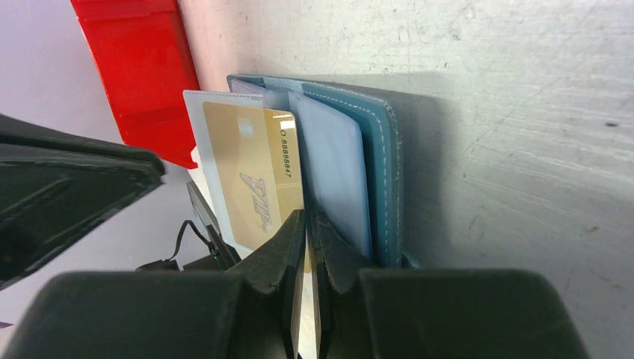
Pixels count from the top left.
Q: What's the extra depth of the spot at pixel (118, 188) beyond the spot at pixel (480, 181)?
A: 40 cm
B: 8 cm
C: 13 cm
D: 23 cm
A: B
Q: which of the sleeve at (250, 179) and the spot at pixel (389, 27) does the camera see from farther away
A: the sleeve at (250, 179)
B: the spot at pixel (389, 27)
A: A
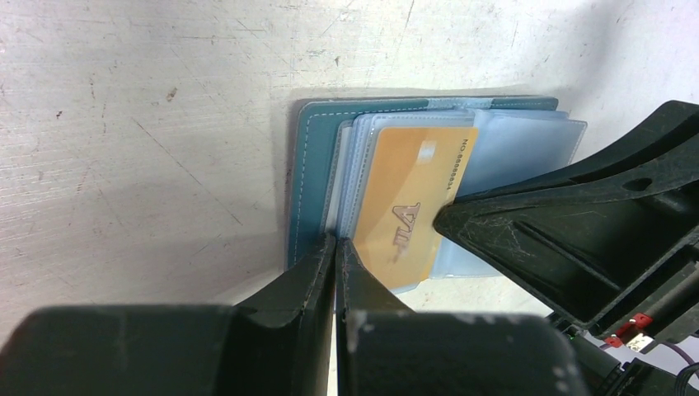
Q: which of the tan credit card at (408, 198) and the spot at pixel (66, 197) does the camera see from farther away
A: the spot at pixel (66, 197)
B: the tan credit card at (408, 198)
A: B
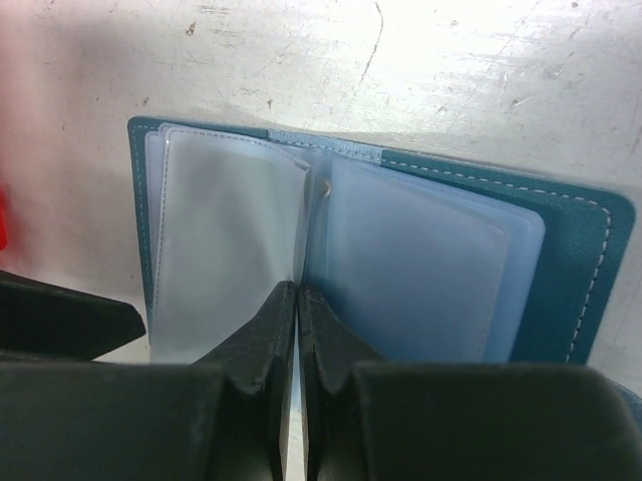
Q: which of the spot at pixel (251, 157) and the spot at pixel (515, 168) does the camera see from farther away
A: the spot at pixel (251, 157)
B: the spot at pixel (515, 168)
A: A
